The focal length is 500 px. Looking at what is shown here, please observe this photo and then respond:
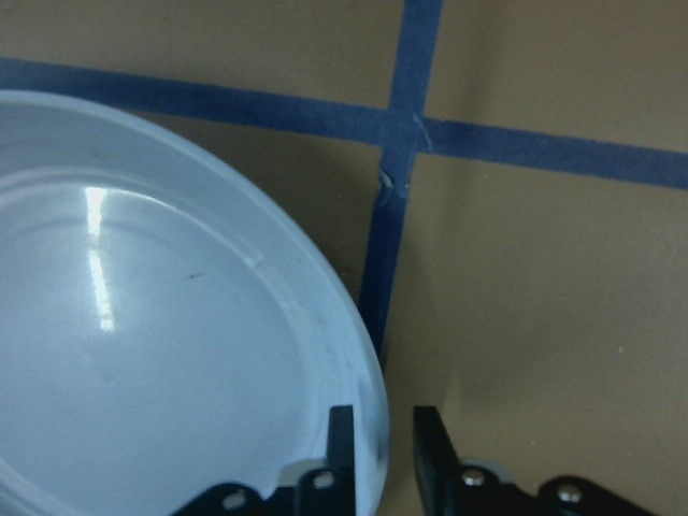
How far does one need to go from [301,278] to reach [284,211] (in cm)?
2.2

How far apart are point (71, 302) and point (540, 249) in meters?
0.15

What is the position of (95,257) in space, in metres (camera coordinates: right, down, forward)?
(-0.079, 0.001, 0.154)

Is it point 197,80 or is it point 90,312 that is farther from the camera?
point 90,312

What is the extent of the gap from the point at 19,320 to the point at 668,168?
0.668 ft

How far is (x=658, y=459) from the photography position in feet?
0.55

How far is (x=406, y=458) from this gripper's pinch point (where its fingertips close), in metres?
0.03

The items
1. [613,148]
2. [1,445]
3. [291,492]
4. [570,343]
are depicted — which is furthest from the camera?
[1,445]

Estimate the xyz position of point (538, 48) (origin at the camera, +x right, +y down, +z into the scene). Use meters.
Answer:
(0.049, -0.054, 0.130)

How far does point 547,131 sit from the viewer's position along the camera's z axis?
0.14 metres

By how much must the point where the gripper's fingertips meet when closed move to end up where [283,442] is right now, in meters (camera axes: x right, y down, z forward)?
(-0.034, 0.004, 0.011)

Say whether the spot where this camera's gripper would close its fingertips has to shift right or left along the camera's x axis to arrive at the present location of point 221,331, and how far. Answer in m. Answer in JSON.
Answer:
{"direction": "left", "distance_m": 0.052}

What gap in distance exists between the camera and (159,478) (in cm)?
18.1

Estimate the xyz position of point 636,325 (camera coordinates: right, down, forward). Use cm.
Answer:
(8.8, 2.2, 15.3)

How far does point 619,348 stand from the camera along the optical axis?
0.16m

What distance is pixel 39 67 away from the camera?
0.472 feet

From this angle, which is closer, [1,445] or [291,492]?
[291,492]

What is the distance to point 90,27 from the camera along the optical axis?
0.455 feet

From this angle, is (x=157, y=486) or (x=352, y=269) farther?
(x=157, y=486)

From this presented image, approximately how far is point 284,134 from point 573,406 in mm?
128

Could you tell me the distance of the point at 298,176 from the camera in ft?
0.48

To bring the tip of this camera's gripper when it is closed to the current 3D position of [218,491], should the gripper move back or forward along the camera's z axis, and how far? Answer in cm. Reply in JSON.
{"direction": "back", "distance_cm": 5.2}

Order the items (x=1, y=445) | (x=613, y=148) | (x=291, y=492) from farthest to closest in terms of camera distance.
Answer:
1. (x=1, y=445)
2. (x=613, y=148)
3. (x=291, y=492)

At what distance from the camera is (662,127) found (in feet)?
0.44

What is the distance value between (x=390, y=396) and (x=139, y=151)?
0.11 metres

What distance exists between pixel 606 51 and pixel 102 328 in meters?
0.17

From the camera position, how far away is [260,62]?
137 mm
